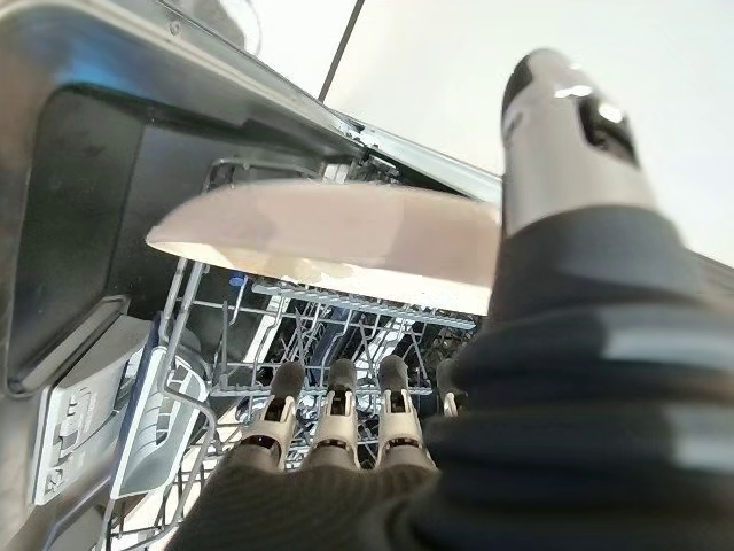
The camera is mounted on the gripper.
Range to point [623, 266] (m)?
about 0.050 meters
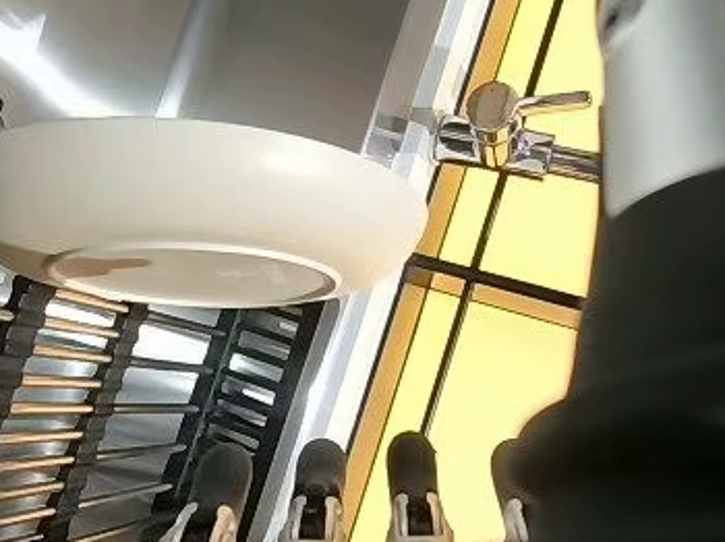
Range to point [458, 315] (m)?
about 0.600 meters
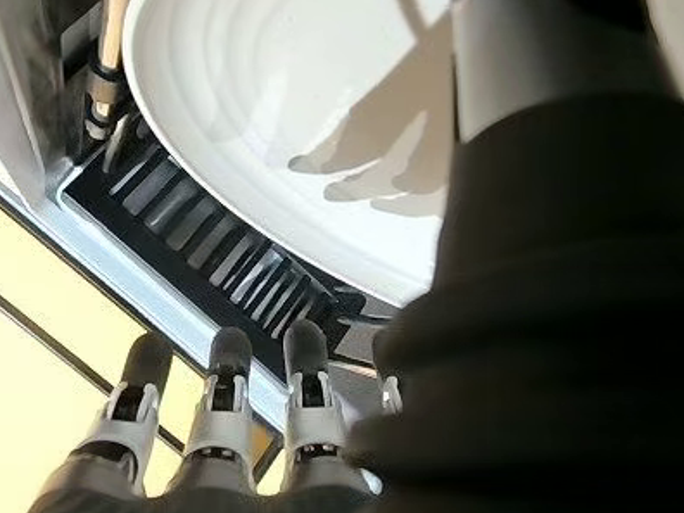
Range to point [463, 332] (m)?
about 0.056 meters
